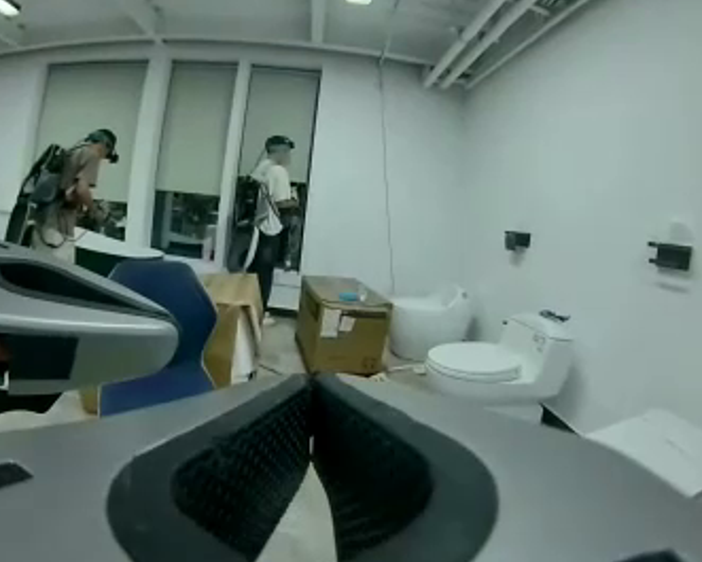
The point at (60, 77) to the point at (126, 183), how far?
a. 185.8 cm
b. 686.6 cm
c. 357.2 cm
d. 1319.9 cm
a

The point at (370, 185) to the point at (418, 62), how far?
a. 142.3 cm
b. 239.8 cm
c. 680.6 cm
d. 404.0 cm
a

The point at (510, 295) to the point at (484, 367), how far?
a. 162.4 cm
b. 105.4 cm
b

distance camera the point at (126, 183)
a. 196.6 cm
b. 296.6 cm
b

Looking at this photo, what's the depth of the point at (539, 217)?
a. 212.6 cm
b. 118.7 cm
a

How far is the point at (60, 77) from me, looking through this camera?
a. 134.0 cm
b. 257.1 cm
b

